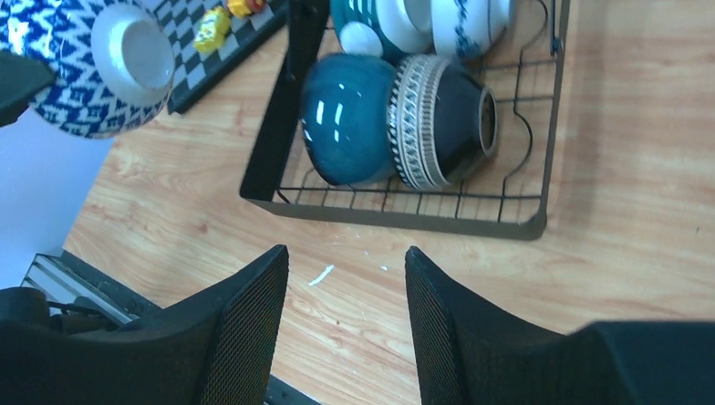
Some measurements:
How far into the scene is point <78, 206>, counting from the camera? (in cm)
76.3 cm
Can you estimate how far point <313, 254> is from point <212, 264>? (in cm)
15.5 cm
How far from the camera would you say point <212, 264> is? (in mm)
496 mm
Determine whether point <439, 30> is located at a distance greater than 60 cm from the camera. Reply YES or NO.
NO
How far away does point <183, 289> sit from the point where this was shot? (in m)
0.508 m
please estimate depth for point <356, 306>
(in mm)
378 mm
